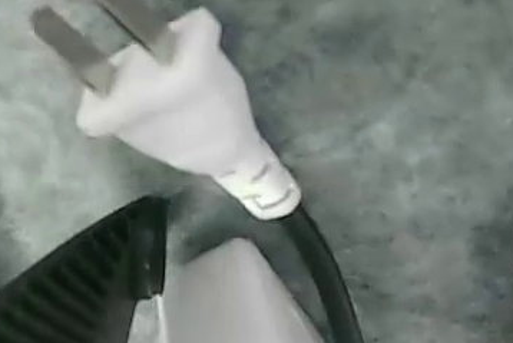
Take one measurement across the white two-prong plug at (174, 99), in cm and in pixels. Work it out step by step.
True size ≈ 2.3 cm
Endpoints: (102, 135), (237, 70)
Apparent size = √((237 − 102)² + (135 − 70)²) = 150 px
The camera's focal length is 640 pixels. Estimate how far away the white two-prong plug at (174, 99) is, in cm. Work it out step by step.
Distance = focal length × true size / apparent size = 640 × 2.3 / 150 = 9.8 cm
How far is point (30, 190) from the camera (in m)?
0.121
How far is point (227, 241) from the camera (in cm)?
12.5
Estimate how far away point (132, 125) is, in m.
0.094
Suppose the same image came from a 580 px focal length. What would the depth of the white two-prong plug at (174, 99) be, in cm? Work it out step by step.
Distance = focal length × true size / apparent size = 580 × 2.3 / 150 = 8.9 cm
